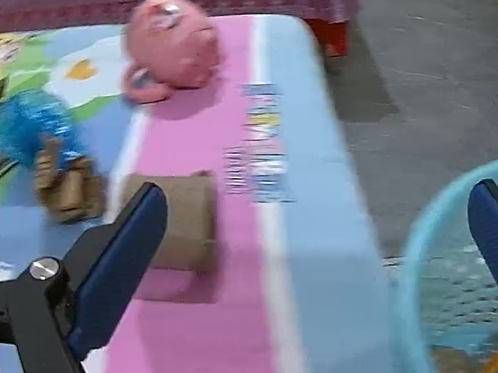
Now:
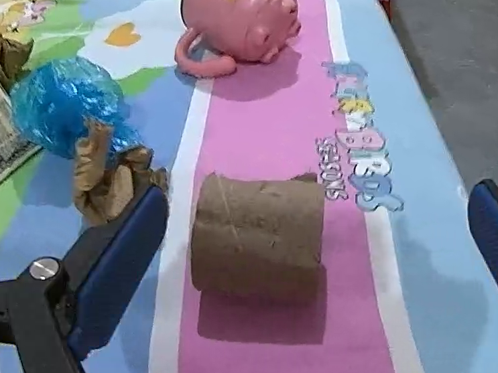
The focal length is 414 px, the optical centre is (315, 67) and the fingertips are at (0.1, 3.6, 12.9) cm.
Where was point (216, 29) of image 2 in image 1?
[151, 62]
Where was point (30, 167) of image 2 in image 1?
[6, 178]
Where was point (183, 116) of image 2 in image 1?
[125, 134]
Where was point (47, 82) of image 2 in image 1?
[16, 109]
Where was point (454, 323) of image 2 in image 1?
[331, 290]
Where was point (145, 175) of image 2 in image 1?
[92, 178]
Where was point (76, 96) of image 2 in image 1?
[38, 119]
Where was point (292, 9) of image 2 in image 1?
[210, 41]
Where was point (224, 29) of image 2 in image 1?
[157, 62]
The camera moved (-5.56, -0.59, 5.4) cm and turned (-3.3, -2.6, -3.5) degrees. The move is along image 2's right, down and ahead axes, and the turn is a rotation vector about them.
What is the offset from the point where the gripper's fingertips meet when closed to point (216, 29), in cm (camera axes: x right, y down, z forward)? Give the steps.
In image 1: (151, 62)
Lens distortion: too large to triangulate
Estimated depth ≈ 29.9 cm
Right of the camera ≈ -7.3 cm
Down from the camera ≈ -2.8 cm
Offset = (right, down, depth) - fingertips = (-7.3, -2.8, 29.9) - (0.1, 3.6, 12.9) = (-7.4, -6.4, 17.0) cm
Between the fingers? no
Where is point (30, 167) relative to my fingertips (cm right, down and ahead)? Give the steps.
In image 1: (6, 178)
Lens distortion: too large to triangulate
Estimated depth ≈ 21.4 cm
Right of the camera ≈ -18.3 cm
Down from the camera ≈ 6.4 cm
Offset = (right, down, depth) - fingertips = (-18.3, 6.4, 21.4) - (0.1, 3.6, 12.9) = (-18.4, 2.8, 8.5) cm
Between the fingers? no
